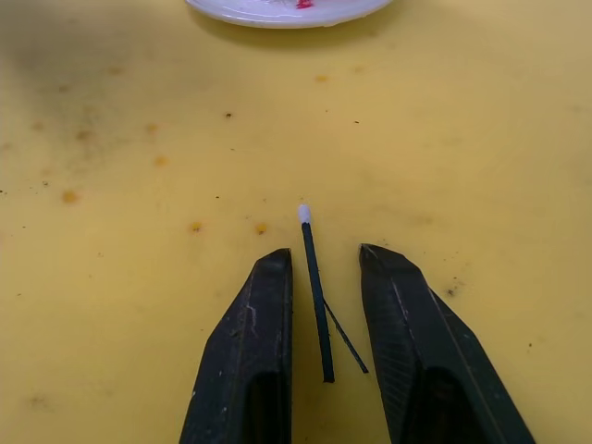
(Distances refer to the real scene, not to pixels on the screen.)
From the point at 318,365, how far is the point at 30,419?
68 millimetres

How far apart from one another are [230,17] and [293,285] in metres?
0.128

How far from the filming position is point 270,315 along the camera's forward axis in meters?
0.072

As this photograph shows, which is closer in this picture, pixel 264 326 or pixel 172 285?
pixel 264 326

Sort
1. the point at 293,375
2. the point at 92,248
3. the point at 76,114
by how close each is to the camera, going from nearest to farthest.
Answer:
the point at 293,375 < the point at 92,248 < the point at 76,114

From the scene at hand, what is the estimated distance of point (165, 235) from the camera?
0.111m

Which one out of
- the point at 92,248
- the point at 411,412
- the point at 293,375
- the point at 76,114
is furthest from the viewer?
the point at 76,114

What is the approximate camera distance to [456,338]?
6.5 cm

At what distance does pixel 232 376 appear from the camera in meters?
0.062

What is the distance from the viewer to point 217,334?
70mm

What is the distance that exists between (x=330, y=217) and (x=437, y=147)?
0.164ft

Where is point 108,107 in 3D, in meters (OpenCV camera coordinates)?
(-0.074, -0.046, 0.144)

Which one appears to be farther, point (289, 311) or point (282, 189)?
point (282, 189)

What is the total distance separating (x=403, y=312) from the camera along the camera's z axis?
69 millimetres

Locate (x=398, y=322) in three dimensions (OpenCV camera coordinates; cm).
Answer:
(2.0, 1.9, 6.8)

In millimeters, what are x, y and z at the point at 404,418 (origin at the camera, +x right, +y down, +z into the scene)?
(20, 36, 65)

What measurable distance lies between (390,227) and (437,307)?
4.4cm

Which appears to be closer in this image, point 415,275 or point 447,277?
point 415,275

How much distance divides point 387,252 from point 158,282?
6.3cm

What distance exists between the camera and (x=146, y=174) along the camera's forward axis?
125 millimetres

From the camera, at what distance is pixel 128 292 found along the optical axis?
0.101 metres

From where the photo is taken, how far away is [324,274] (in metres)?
0.102

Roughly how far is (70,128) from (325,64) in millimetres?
106
